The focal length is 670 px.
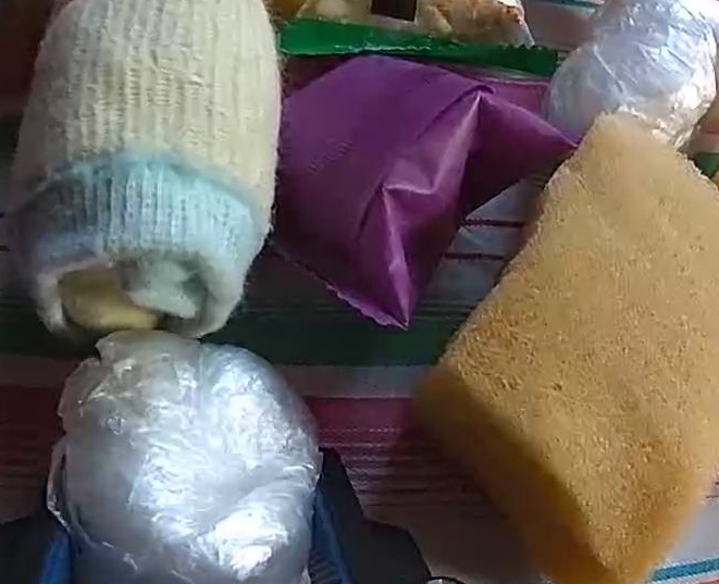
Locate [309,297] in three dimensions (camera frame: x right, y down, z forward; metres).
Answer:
(-0.011, 0.001, 0.145)

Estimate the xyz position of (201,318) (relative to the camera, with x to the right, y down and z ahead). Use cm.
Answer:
(-2.7, 0.5, 11.3)

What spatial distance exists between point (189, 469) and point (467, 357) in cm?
4.7

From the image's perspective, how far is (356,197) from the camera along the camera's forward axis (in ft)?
0.389

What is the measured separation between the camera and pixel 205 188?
0.106 metres

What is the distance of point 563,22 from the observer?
17.8 centimetres

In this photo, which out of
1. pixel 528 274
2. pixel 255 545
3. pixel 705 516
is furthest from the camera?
pixel 705 516

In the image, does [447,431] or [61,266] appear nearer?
[61,266]

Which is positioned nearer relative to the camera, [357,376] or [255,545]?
[255,545]

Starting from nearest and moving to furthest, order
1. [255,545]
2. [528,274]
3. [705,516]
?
[255,545] → [528,274] → [705,516]

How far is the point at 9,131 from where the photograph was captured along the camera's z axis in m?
0.149

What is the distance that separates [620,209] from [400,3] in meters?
0.077

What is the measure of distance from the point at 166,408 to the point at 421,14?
117 millimetres

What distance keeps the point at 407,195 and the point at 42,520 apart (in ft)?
0.267

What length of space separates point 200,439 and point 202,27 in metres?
0.073

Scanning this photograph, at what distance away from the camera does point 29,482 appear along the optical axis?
0.406 feet

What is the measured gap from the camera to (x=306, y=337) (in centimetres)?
14.2

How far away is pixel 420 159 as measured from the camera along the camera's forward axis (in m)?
0.122

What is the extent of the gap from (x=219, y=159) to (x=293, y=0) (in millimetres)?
66

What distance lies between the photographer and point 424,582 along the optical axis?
0.081 meters

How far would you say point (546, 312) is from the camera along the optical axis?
0.364 ft

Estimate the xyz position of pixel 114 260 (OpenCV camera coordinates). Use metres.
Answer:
(-0.038, -0.005, 0.101)

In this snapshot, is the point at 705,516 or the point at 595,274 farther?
the point at 705,516
